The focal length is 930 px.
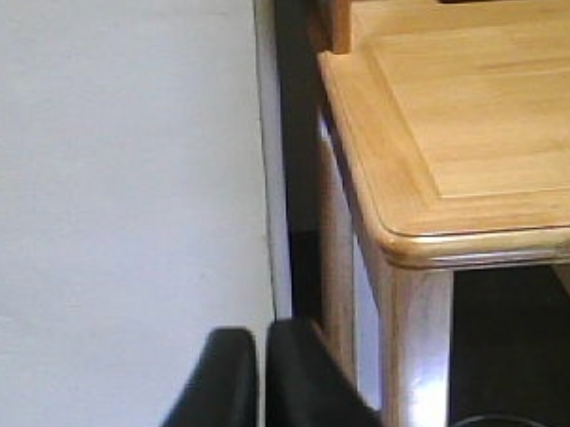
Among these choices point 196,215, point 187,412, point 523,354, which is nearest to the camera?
point 187,412

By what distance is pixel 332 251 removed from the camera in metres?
0.852

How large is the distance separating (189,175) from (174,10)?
155 mm

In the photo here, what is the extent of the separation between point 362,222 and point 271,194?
272 millimetres

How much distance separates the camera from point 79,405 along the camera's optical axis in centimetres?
95.5

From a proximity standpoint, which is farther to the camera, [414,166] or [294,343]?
[414,166]

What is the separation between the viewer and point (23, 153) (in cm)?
81.1

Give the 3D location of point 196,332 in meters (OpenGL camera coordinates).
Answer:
(-0.086, -0.116, -0.920)

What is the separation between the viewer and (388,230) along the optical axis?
550 mm

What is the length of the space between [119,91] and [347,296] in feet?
0.867

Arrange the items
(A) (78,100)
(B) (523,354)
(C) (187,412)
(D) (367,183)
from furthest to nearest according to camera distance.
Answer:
(B) (523,354), (A) (78,100), (D) (367,183), (C) (187,412)

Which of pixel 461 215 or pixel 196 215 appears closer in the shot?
pixel 461 215

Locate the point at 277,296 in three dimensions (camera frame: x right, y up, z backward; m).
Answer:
(-0.007, -0.080, -0.913)

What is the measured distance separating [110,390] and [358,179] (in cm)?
45.3

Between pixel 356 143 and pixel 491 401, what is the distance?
0.955m

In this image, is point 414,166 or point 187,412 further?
point 414,166

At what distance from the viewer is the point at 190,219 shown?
85.7 centimetres

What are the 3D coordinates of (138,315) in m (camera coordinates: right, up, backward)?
(-0.141, -0.098, -0.906)

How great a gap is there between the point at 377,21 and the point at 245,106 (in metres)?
0.155

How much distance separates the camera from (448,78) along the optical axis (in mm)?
732

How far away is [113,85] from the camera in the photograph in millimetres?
784

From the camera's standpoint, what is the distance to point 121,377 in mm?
942

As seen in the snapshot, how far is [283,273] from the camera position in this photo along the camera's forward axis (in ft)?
2.951
